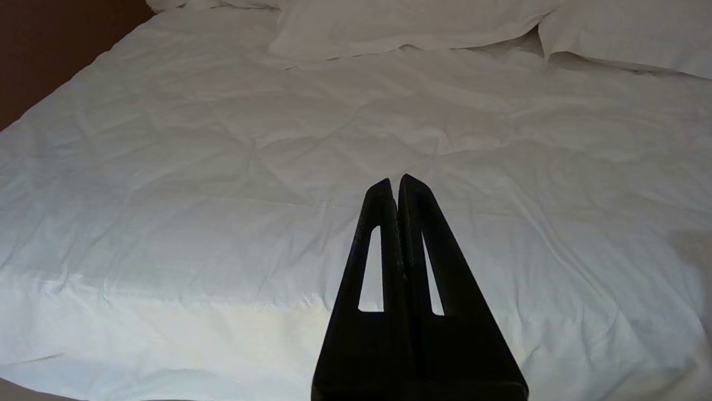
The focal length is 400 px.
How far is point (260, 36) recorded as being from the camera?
1021 mm

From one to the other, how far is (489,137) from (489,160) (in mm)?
68

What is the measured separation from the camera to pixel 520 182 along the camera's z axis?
0.586 m

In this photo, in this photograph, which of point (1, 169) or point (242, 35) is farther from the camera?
point (242, 35)

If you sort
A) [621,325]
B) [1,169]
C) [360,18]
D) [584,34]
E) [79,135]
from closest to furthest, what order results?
[621,325] < [1,169] < [79,135] < [584,34] < [360,18]

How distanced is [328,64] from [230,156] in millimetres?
367

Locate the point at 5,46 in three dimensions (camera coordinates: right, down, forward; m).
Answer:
(-1.303, -0.574, 1.495)

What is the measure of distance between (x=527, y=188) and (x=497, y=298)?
19.3 cm

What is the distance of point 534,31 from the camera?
930 mm

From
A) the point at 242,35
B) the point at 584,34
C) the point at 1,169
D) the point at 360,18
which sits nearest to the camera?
the point at 1,169

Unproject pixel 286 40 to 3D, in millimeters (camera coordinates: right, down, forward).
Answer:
(-161, -372, 931)

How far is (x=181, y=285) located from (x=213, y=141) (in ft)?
0.930

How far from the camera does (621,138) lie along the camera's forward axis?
0.655 meters

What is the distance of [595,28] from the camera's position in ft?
2.563

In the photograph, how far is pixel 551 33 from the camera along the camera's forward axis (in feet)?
2.749

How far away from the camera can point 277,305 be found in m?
0.478

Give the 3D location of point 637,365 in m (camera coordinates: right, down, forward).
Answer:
(0.322, 0.189, 0.439)

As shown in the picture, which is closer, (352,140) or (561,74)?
(352,140)

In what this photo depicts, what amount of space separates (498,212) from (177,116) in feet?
1.962

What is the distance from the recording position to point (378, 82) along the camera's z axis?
82.8 centimetres

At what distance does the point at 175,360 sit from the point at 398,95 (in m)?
0.595

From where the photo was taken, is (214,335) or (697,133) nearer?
(214,335)

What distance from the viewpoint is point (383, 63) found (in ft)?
2.922
